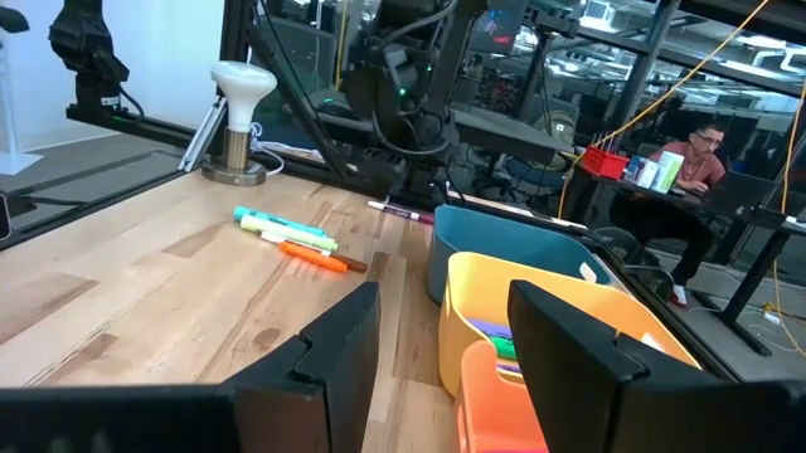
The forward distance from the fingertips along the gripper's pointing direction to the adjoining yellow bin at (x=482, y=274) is 10.8 inches.
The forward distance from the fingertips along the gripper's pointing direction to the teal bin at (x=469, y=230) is 14.7 inches.
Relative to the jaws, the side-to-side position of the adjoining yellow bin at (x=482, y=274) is 2.6 inches to the right.
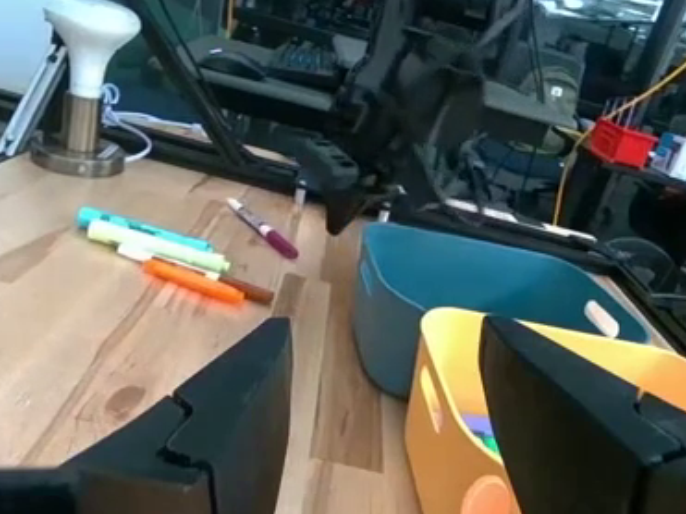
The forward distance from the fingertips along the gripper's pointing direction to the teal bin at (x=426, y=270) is 14.7 inches.
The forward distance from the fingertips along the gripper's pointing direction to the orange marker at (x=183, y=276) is 13.4 inches.
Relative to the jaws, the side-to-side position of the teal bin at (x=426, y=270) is 2.8 inches to the right.
